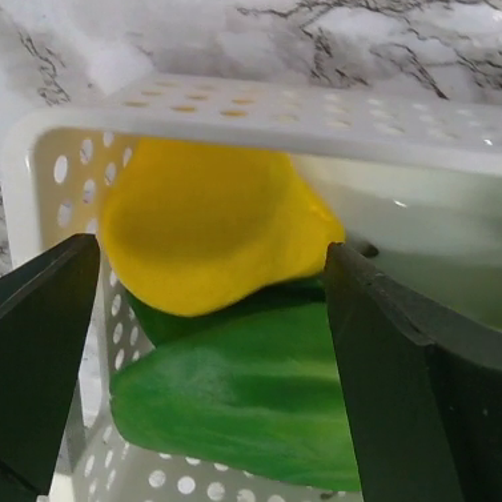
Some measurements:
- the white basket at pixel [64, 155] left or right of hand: Left
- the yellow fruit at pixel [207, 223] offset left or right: Left: 1 mm
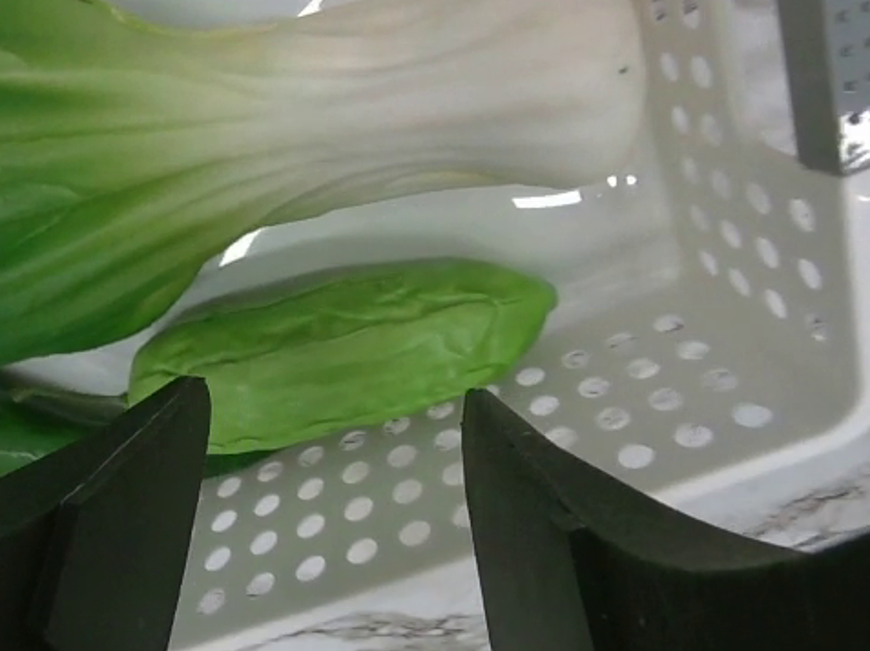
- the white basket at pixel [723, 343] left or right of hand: Right
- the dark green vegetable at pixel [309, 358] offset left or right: Left: 8 mm
